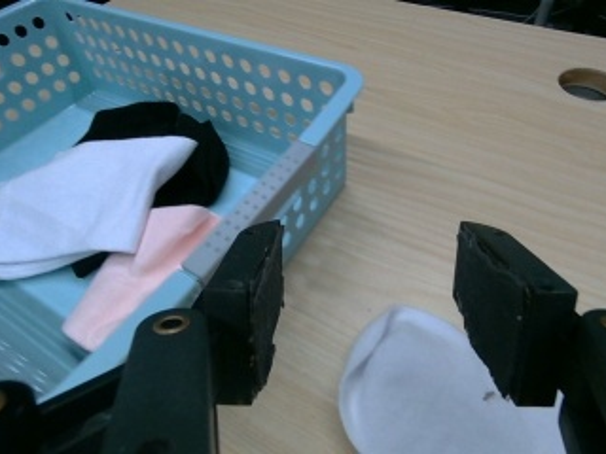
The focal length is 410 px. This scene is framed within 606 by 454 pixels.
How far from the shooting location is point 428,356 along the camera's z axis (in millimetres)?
197

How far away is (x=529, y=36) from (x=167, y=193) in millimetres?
361

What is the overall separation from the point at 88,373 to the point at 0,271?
18.4 cm

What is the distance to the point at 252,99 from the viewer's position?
0.280 m

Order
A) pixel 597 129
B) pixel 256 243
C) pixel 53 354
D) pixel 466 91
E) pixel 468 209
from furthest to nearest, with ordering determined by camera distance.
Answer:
pixel 466 91, pixel 597 129, pixel 468 209, pixel 53 354, pixel 256 243

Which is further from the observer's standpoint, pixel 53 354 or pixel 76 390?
pixel 53 354

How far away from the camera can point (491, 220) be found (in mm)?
250

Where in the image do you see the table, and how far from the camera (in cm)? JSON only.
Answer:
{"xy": [540, 190], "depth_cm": 26.1}

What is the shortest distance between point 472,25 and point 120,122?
34.4 centimetres

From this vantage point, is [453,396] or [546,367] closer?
[546,367]

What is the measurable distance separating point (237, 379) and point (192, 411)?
0.024 metres

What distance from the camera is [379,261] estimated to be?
0.792 feet

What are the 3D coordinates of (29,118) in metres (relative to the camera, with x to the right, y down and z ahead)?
(-0.225, -0.090, 0.354)

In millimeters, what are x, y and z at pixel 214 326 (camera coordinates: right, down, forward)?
(-15, 18, 74)

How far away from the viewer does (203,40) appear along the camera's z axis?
0.270 metres

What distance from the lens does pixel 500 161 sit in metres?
0.281

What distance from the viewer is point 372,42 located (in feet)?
1.310

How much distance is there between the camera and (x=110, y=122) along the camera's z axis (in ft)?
1.079

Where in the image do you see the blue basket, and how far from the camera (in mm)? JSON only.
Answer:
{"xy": [313, 142], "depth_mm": 189}

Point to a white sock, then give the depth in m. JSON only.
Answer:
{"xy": [427, 388], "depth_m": 0.189}
